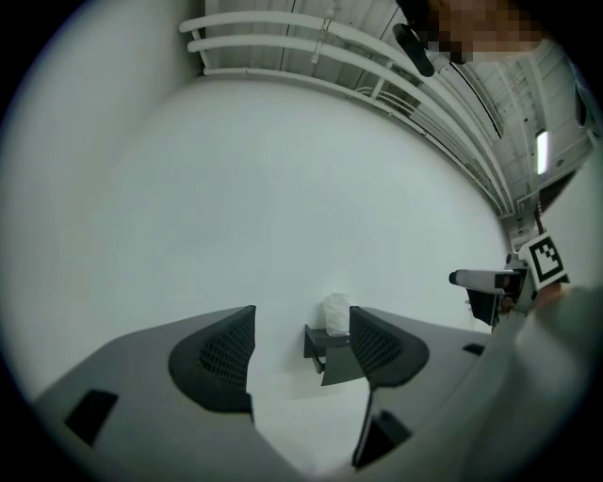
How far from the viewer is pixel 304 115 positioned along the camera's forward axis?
1.888 feet

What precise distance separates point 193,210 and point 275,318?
366mm

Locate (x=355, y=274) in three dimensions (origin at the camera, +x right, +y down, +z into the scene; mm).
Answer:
(159, 102, 398)

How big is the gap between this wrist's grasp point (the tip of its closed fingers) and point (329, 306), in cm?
26.3

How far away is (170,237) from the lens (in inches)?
12.00

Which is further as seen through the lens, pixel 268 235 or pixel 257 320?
pixel 268 235

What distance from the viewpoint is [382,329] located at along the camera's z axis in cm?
5.3

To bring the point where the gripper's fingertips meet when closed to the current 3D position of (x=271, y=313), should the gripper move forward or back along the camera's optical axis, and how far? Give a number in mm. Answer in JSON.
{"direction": "forward", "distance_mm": 209}

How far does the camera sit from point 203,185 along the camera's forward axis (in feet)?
1.20

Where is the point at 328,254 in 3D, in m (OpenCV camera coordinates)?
(0.076, 0.042, 0.396)

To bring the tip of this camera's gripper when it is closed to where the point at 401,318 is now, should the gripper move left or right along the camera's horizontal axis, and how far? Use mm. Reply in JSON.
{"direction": "right", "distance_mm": 42}

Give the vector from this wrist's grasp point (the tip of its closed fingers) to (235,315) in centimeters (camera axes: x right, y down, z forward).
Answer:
(-4.4, -1.2, -4.3)

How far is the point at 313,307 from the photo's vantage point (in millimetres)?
345

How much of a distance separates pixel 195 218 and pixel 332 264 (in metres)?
0.40

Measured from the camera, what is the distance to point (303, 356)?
0.30 m

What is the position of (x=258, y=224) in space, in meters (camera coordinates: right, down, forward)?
(-0.116, -0.042, 0.374)

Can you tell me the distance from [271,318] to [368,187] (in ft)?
1.83

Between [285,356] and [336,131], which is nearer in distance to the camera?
[285,356]

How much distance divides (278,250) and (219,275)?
0.16 meters

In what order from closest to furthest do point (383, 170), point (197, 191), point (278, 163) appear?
point (197, 191), point (278, 163), point (383, 170)

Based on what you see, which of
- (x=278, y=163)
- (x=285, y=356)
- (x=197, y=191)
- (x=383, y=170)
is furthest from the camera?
(x=383, y=170)

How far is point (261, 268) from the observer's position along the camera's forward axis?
34.4cm

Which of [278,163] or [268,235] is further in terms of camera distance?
[278,163]

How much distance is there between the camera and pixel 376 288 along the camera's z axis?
401 mm

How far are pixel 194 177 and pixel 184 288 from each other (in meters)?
0.33

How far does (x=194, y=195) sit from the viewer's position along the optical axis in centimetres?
35.2

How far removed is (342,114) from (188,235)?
977 millimetres
